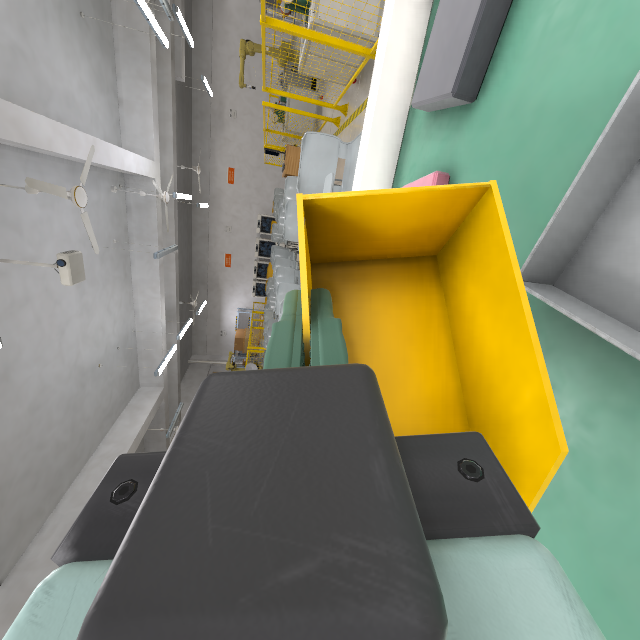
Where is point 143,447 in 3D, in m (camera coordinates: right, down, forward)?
(-5.176, 3.739, 8.273)

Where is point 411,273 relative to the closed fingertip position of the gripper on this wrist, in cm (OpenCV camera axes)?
(7.4, -2.3, 3.8)

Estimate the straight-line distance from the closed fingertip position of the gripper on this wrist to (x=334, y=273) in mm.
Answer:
49

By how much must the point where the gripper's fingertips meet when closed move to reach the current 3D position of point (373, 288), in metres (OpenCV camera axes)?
(0.045, -0.012, 0.036)

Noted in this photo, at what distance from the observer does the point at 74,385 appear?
479.5 cm

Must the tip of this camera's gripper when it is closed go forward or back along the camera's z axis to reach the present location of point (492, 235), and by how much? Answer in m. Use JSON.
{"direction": "back", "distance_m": 0.026}

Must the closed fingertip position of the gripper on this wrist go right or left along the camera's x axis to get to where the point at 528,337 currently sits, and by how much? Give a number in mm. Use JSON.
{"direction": "right", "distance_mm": 97}

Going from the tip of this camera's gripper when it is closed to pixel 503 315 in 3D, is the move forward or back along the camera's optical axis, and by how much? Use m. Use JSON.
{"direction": "back", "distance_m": 0.031}

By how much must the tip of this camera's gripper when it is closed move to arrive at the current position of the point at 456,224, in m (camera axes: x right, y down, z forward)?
(0.090, -0.047, 0.004)

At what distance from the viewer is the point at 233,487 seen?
0.106 ft

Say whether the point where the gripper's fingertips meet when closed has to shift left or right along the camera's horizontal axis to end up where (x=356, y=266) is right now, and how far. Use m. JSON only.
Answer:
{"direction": "right", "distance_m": 0.034}

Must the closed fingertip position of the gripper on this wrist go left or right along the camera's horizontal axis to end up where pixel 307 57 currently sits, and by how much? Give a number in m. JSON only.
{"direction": "left", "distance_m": 0.137}

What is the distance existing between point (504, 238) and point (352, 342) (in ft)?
0.341

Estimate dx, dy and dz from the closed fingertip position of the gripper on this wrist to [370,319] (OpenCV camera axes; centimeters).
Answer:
(4.2, 1.0, 3.0)

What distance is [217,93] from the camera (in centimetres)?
1034.8

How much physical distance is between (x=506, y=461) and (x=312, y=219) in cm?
16.2

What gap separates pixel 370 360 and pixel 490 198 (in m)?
0.113

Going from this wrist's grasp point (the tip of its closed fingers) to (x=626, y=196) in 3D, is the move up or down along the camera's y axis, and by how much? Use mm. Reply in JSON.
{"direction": "up", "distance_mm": 71}

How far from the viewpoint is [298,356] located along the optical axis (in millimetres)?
107

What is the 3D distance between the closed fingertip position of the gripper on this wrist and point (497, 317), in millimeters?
100
